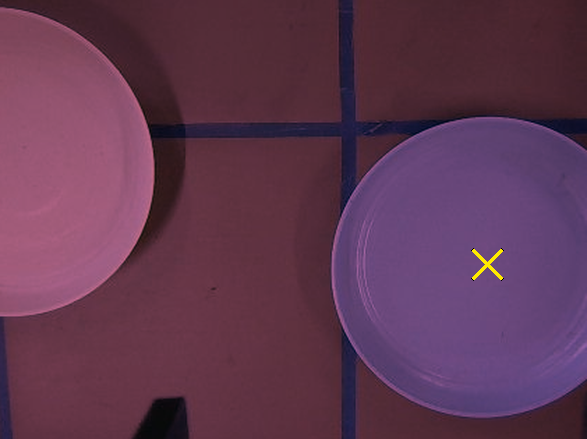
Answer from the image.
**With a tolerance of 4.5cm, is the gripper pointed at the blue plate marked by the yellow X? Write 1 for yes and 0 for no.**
0

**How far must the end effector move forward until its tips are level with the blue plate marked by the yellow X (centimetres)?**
28.3cm ahead.

